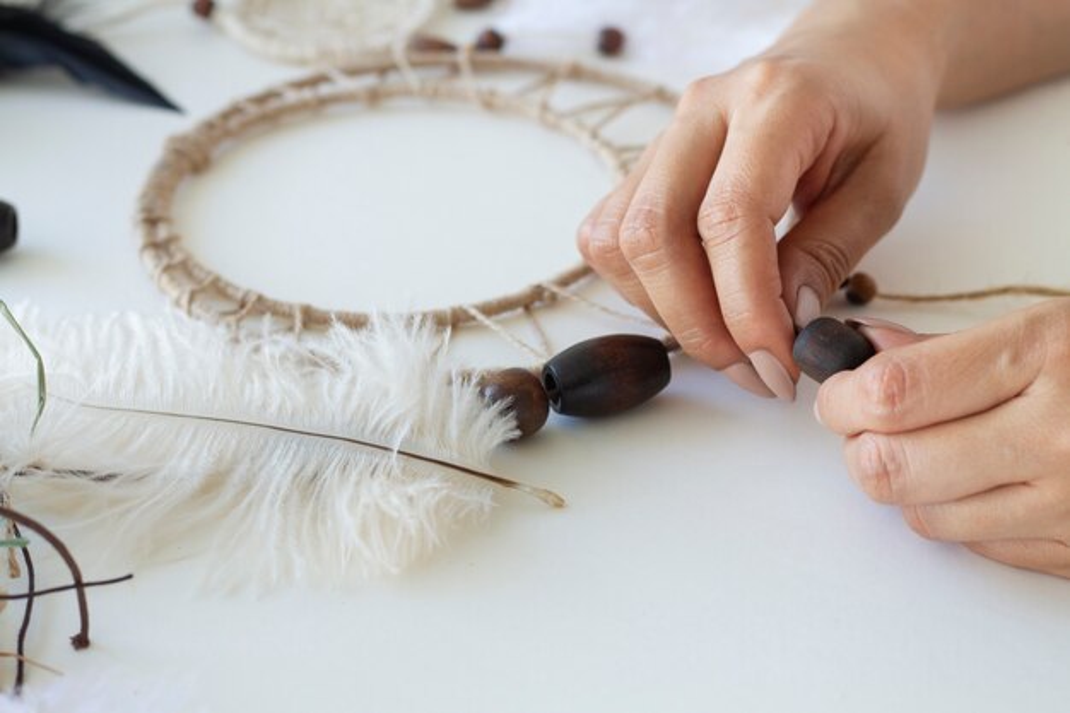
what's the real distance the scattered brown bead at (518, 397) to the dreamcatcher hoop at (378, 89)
181 millimetres

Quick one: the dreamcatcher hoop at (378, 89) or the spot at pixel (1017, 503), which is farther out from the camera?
the dreamcatcher hoop at (378, 89)

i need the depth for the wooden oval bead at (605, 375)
383 millimetres

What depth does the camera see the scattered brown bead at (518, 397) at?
379 millimetres

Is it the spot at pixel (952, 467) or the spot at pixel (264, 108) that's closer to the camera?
the spot at pixel (952, 467)

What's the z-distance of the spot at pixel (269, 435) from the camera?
369 millimetres

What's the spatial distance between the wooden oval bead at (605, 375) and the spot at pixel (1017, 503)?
94 millimetres

